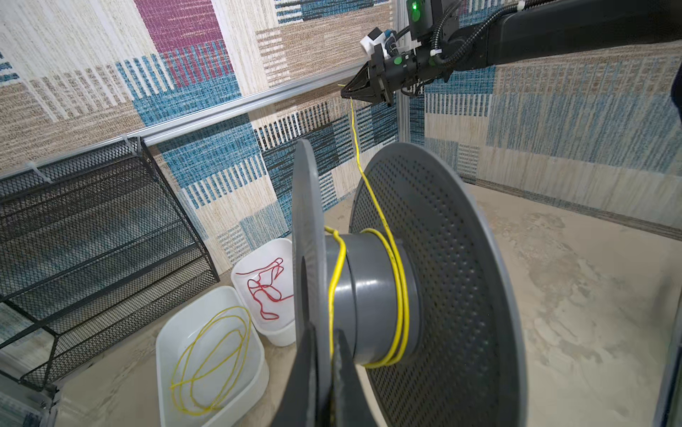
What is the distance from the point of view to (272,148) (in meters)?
0.681

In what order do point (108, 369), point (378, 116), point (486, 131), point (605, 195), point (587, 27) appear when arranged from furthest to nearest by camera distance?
1. point (378, 116)
2. point (486, 131)
3. point (605, 195)
4. point (108, 369)
5. point (587, 27)

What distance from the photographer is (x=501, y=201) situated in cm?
67.7

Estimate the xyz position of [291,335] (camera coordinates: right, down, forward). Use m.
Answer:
(-0.066, 0.225, 0.445)

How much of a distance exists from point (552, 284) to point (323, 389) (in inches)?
23.37

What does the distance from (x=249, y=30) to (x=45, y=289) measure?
670 millimetres

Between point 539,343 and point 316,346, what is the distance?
0.495m

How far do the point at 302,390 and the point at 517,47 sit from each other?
0.453m

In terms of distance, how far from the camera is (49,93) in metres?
0.405

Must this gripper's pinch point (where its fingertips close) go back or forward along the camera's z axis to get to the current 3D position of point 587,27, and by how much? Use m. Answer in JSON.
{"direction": "forward", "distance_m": 0.182}

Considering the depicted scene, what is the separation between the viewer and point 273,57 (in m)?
0.599

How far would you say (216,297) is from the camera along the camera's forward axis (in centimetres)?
54.0

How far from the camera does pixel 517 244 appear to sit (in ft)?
1.799

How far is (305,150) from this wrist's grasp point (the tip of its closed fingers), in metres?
0.073

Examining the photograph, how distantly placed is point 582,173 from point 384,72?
1.861ft

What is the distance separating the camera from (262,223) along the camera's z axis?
28.73 inches

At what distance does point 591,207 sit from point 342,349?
0.846m

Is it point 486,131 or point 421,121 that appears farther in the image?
point 421,121

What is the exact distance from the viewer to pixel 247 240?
716mm

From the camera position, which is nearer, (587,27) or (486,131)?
(587,27)

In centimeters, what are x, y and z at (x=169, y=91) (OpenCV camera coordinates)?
(-32.9, -22.4, 50.1)

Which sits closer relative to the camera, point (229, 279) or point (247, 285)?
point (247, 285)

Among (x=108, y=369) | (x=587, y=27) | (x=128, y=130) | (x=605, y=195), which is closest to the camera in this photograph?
(x=587, y=27)

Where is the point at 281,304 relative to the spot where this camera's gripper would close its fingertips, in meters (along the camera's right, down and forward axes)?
(-0.104, 0.158, 0.452)

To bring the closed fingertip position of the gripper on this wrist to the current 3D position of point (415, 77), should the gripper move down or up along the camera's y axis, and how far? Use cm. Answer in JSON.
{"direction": "up", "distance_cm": 27.8}

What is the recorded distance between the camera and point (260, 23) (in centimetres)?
55.6

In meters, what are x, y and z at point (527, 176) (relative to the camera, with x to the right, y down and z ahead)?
(0.579, -0.080, 0.688)
